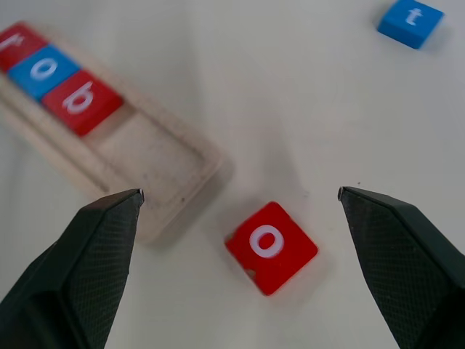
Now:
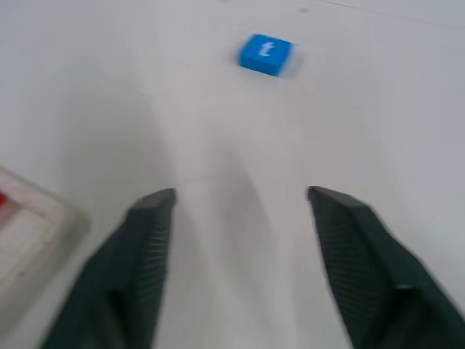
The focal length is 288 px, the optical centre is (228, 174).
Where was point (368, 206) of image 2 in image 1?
on the gripper
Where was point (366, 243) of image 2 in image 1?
on the gripper
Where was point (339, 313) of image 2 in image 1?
on the gripper
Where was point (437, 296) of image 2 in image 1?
on the gripper
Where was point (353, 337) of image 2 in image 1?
on the gripper
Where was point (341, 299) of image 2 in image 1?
on the gripper
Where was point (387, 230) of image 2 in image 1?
on the gripper
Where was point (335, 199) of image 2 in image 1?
on the gripper
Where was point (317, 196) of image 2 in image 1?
on the gripper
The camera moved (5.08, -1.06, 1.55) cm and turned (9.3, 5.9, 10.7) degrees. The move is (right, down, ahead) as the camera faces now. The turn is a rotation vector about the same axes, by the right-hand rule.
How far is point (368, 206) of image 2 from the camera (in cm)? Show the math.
Match in image 1: it moves with the camera, so can't triangulate
Depth ≈ 7.5 cm
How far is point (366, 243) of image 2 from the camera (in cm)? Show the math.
Match in image 1: it moves with the camera, so can't triangulate
Depth ≈ 6.5 cm
